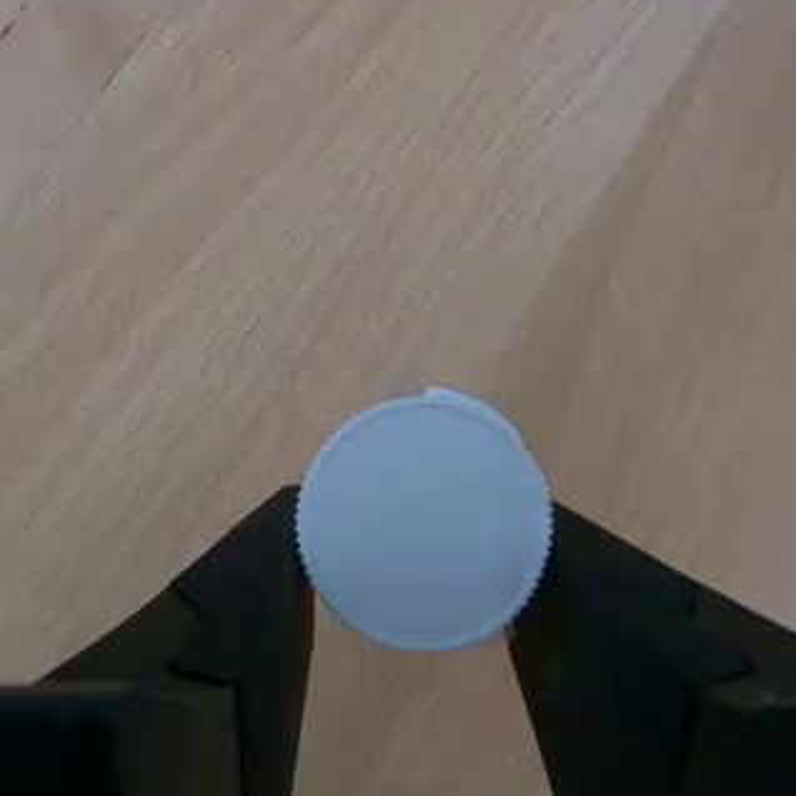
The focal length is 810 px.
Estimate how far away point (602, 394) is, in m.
0.15
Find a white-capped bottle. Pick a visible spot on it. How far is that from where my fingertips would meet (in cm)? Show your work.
Where the fingertips would meet: pixel (402, 529), depth ≈ 11.0 cm
White-capped bottle: pixel (421, 524), depth ≈ 8.8 cm
Forward = object depth - fingertip depth = 8.8 - 11.0 = -2.2 cm
Right of the fingertips ≈ 0.0 cm
Down from the fingertips ≈ -0.4 cm
Total distance = sqrt(forward^2 + right^2 + down^2) = sqrt((-2.2)^2 + 0.0^2 + (-0.4)^2) = 2.2 cm
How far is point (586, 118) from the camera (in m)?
0.15
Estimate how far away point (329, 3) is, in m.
0.15
